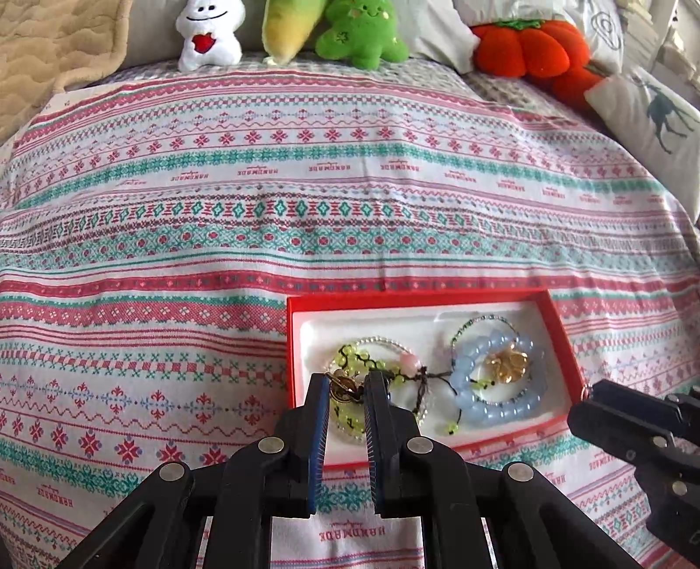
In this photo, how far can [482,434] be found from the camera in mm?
161

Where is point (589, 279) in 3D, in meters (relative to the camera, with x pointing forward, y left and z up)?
(0.278, -0.260, 0.015)

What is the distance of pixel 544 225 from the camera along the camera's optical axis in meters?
0.321

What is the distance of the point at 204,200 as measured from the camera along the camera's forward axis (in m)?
0.250

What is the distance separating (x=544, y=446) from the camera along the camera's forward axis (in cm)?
18.7

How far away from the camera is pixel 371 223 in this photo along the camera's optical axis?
0.859 ft

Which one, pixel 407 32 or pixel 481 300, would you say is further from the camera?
pixel 407 32

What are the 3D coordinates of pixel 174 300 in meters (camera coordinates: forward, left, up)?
(0.208, 0.127, -0.005)

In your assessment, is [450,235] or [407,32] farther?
[407,32]

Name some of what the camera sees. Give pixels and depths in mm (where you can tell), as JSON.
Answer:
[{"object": "red box", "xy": [565, 346], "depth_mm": 181}, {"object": "gold charm", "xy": [344, 387], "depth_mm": 166}, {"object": "pale blue bead bracelet", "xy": [502, 407]}, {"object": "deer pillow", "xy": [656, 119]}, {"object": "green bead bracelet", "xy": [351, 356]}]

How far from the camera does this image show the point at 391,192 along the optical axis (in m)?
0.290

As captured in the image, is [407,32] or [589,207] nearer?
[589,207]

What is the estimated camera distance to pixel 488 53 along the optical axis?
0.537 meters

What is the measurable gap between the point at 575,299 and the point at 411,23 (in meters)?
0.599

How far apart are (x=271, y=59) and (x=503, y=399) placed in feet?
1.924

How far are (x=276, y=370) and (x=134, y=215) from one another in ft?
0.615

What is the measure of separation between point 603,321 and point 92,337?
17.90 inches

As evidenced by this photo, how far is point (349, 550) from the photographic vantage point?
0.494ft
